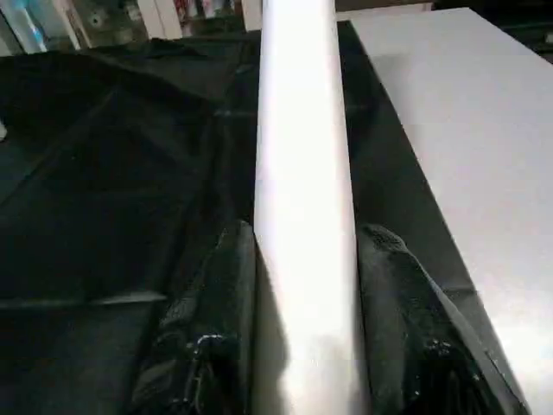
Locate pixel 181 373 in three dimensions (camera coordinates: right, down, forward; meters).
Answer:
(-0.016, 0.028, 0.058)

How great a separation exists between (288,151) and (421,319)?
2.65 inches

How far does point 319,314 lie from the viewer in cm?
9.3

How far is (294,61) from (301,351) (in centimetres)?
10.5

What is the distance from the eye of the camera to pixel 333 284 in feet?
0.316

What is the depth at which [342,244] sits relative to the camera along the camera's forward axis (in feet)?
0.334

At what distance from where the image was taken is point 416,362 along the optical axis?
0.212ft

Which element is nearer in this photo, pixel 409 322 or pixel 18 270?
pixel 409 322

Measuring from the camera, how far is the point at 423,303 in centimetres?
7.3

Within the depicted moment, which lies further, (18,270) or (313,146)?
(18,270)

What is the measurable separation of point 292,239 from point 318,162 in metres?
0.028

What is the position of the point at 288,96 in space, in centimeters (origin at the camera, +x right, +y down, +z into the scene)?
(0.4, -4.2, 12.6)

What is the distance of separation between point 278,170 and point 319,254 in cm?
3.1

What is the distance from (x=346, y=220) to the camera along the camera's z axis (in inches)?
4.17

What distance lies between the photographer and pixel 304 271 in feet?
0.321

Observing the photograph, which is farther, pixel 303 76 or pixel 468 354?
pixel 303 76

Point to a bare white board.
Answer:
(467,129)

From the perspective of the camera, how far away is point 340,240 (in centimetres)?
10.2
